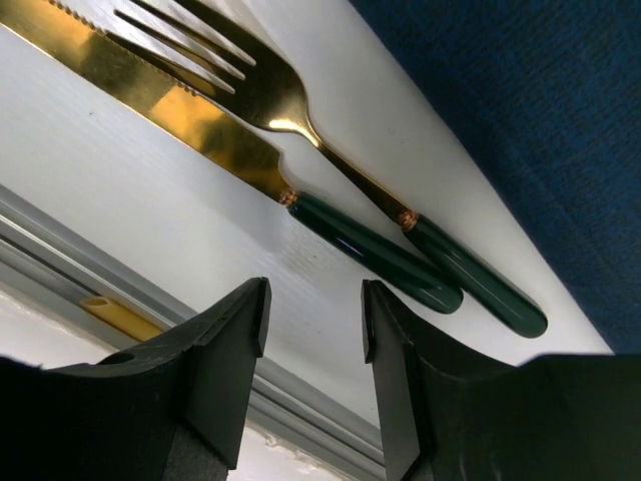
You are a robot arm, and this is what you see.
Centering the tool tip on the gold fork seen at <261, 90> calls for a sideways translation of 16 mm left.
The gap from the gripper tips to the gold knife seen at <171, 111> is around 79 mm.
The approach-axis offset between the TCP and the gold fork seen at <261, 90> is 33 mm.
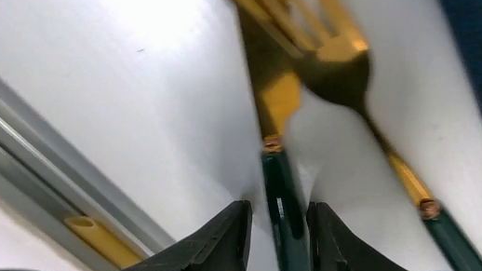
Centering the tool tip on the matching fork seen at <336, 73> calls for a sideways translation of 19 mm right.
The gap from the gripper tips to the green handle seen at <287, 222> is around 7 mm.
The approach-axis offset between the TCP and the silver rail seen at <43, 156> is 13 mm.
